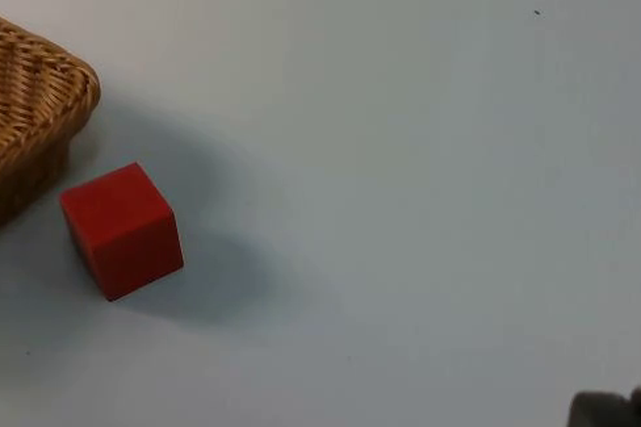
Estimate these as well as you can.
Edge to edge, how wide is the red cube? A rough figure will do.
Answer: 0.05 metres
What is the distance between the camera and the red cube? A rough figure will do.
Answer: 0.44 metres
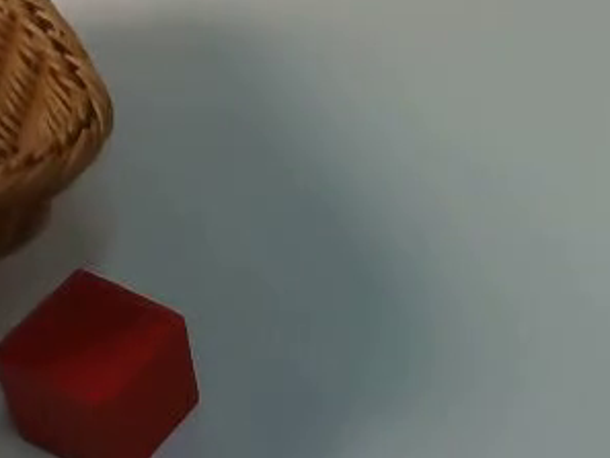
What is the distance between the camera and the red cube? A rough figure will do.
Answer: 0.44 metres
